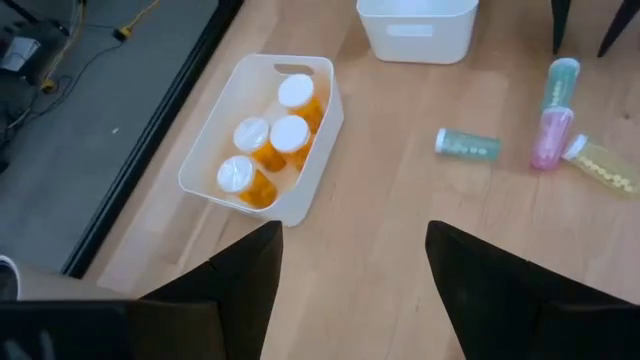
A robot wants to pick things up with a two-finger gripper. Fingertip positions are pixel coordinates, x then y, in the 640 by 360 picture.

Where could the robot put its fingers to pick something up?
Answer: [[462, 166], [472, 131]]

